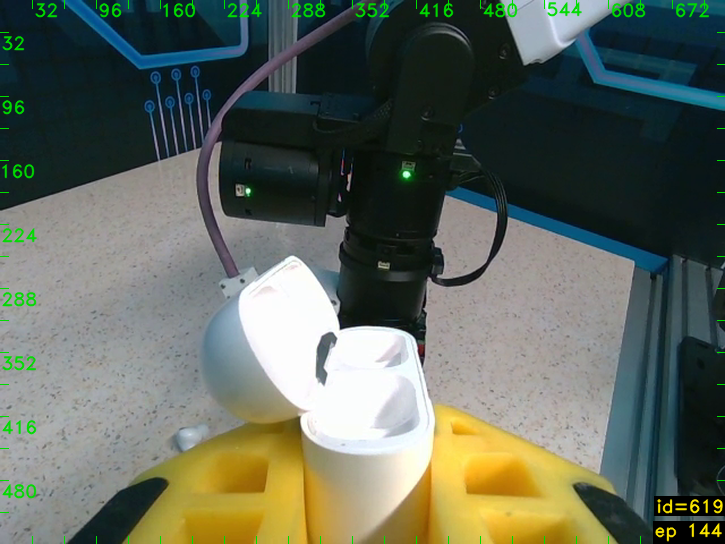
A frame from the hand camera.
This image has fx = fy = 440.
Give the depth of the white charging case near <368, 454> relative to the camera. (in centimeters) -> 5.9 cm
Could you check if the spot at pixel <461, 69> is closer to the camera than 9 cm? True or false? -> False
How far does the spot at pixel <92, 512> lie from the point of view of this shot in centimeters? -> 27.5 cm
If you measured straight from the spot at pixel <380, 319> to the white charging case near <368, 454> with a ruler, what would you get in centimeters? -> 21.3 cm
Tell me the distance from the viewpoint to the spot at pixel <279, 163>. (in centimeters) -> 23.2 cm
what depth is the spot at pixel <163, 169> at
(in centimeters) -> 68.8 cm
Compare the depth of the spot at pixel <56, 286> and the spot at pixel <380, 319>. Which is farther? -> The spot at pixel <56, 286>
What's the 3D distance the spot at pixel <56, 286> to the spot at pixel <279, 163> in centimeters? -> 34.8 cm
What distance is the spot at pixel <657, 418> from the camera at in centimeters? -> 39.7 cm
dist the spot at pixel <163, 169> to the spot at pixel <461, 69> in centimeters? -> 61.9 cm
